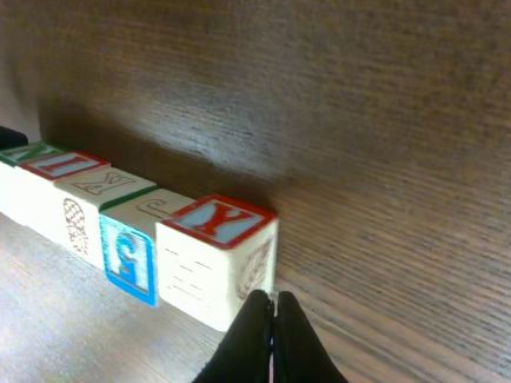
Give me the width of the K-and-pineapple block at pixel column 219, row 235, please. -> Approximately 4.0 cm.
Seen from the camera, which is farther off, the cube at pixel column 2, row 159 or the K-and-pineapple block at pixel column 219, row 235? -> The cube.
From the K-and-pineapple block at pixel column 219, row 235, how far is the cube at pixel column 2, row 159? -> Approximately 12.4 cm.
